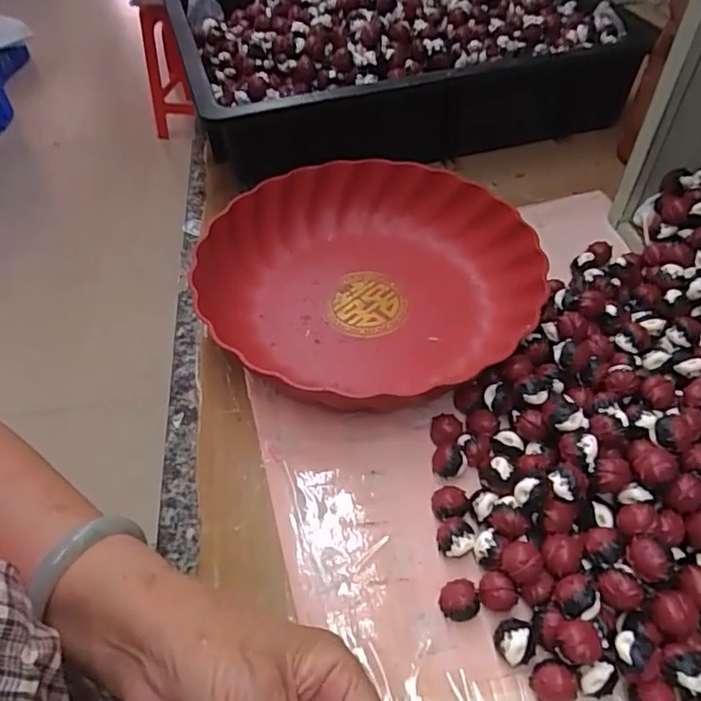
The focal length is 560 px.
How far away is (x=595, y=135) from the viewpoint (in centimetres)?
62.3

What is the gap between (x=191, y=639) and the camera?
21.8cm

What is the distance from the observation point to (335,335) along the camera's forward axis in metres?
0.421

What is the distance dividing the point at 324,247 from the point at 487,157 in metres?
0.228

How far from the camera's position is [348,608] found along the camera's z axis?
0.959 ft

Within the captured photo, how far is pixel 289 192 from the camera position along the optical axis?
47.4 cm

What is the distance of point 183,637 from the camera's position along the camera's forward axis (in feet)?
0.716

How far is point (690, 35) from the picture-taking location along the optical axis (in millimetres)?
389

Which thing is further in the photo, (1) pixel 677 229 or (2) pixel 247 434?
(1) pixel 677 229

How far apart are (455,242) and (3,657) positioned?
404mm

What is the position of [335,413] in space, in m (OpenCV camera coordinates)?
(-0.010, 0.042, 0.373)

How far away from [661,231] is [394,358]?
0.801 feet

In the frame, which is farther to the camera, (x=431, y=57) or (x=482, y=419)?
(x=431, y=57)

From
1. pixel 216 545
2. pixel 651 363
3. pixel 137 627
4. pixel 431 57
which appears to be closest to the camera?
pixel 137 627

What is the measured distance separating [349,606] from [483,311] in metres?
0.233

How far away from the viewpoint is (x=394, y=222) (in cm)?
49.2

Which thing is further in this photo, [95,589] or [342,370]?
[342,370]

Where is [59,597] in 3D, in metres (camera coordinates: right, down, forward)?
(-0.128, 0.109, 0.250)

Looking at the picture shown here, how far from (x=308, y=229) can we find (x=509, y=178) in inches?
8.66

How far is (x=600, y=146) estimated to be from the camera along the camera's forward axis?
607mm

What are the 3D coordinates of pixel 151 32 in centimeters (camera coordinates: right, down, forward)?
(-77.7, -124.6, 223.8)

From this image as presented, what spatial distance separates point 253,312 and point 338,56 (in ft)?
0.950

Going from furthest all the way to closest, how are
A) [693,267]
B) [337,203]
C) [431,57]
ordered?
[431,57] → [337,203] → [693,267]
